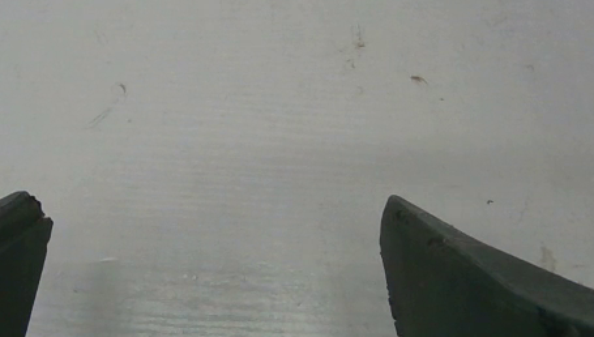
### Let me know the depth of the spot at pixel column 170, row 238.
~19.2 cm

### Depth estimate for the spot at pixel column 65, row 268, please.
~18.3 cm

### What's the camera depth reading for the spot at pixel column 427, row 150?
~21.5 cm

